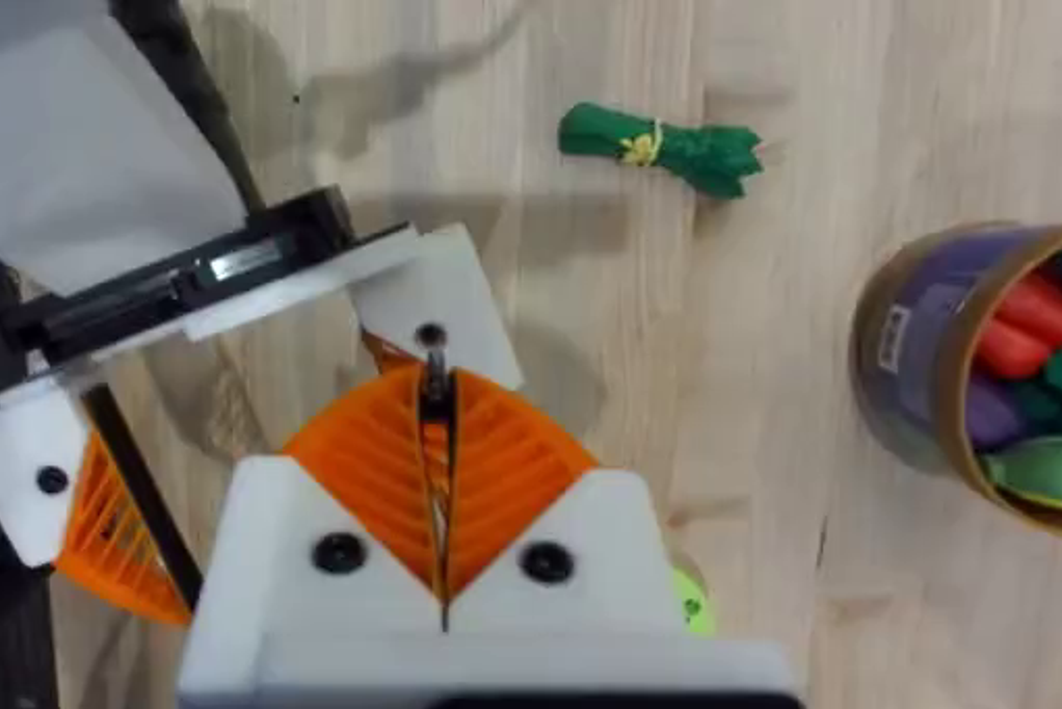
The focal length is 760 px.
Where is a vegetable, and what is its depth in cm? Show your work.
Location: (659, 148)
Edge pixels: (558, 135), (762, 167)
Apparent size = √((762 - 558)² + (167 - 135)²) = 206 px
Actual size ≈ 10.1 cm
Distance = focal length × actual size / apparent size = 760 × 10.1 / 206 = 37.3 cm
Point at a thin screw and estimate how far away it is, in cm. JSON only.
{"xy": [435, 379], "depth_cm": 18.9}
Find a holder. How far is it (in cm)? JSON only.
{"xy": [923, 358], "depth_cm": 34.3}
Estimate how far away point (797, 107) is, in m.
0.389
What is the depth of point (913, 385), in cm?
35.1
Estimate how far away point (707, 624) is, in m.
0.425
